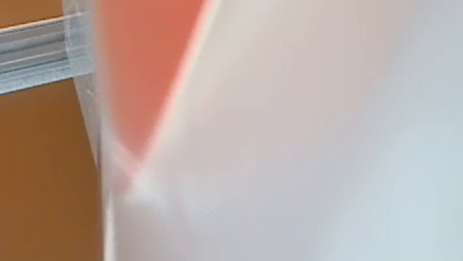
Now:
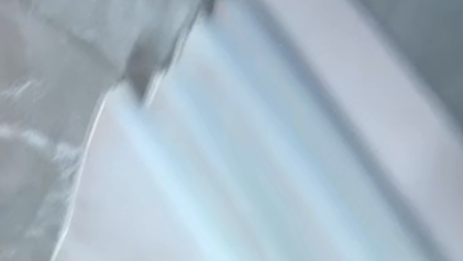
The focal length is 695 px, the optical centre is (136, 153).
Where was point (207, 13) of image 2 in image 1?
out of view
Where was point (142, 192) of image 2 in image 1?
out of view
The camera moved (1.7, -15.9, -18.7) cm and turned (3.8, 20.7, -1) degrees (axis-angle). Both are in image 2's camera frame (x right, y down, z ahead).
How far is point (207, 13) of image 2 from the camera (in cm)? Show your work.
Same point in image 1: out of view, so can't triangulate
Depth ≈ 17.2 cm
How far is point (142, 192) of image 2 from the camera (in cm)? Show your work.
Same point in image 1: out of view, so can't triangulate
Depth ≈ 19.7 cm
